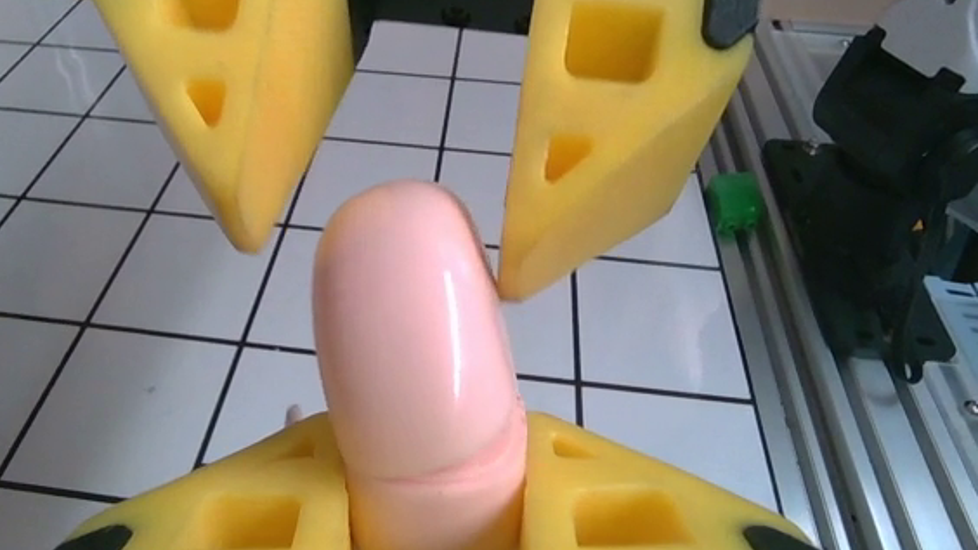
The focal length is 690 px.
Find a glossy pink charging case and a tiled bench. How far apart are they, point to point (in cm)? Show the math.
Glossy pink charging case: at (410, 356), depth: about 6.6 cm
Tiled bench: at (42, 356), depth: about 40.4 cm
Offset in the image plane: about 23.6 cm
Depth offset = 40.4 - 6.6 = 33.8 cm
Total distance = sqrt(offset in the image plane^2 + depth offset^2) = sqrt(23.6^2 + 33.8^2) = 41.2 cm
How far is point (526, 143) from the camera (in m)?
0.079
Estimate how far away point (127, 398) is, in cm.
38.5
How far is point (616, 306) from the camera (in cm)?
43.6
